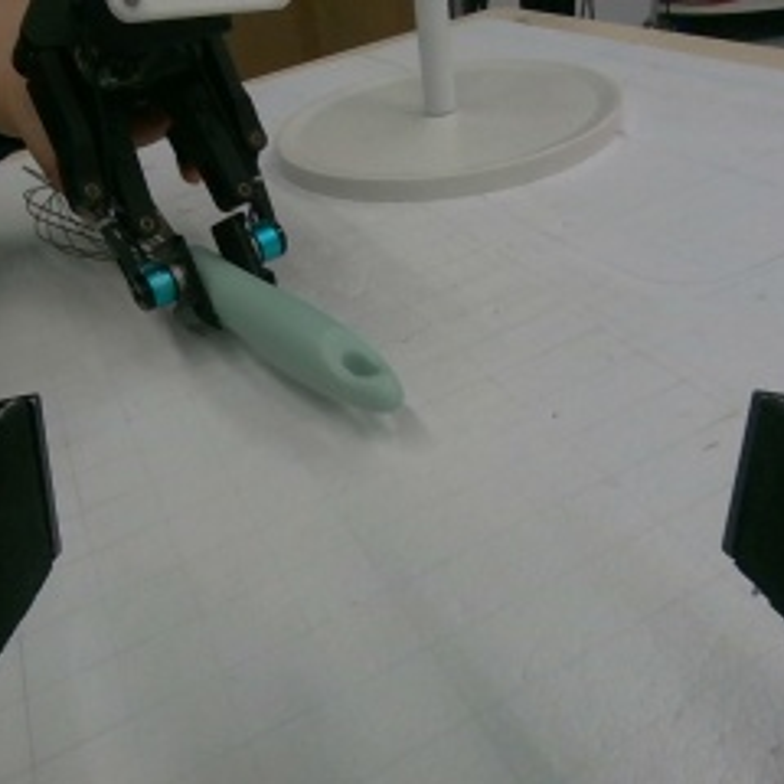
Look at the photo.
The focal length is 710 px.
**Question:** Could a parallel gripper set to 0.5 inches close around the pale green plastic handle?
A) Yes
B) No
**Answer:** B

**Question:** Estimate the distance from the camera to the pale green plastic handle.
A) 9.4 inches
B) 5.5 inches
C) 1.8 inches
D) 3.2 inches
**Answer:** A

